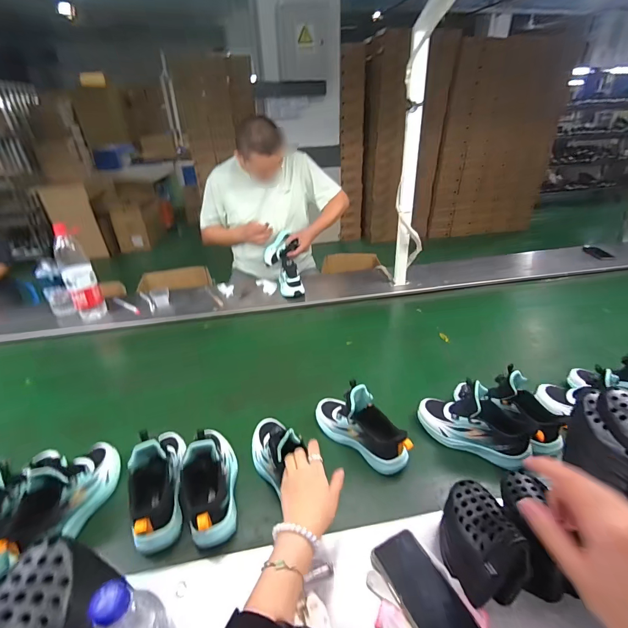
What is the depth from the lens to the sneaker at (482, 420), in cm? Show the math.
Edge pixels: (428, 397), (516, 470)
Physical size parallel to the image plane ≈ 23.1 cm
Size in the image = √((516 − 428)² + (470 − 397)²) = 114 px
Focal length ≈ 340 px
Distance = focal length × physical size ÷ size in the image = 340 × 23.1 ÷ 114 = 68.9 cm
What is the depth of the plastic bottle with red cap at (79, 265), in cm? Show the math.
Edge pixels: (57, 222), (96, 319)
Physical size parallel to the image plane ≈ 34.3 cm
Size in the image = √((96 − 57)² + (319 − 222)²) = 105 px
Distance = focal length × physical size ÷ size in the image = 340 × 34.3 ÷ 105 = 111.1 cm
